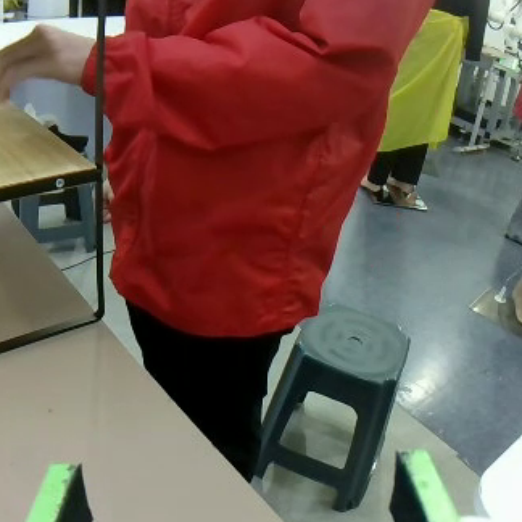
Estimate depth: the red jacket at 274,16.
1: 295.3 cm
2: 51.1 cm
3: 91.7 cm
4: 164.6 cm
2
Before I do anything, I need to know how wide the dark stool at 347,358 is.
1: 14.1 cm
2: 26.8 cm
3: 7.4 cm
2
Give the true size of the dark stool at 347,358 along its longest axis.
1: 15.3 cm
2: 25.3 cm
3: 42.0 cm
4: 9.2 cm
3
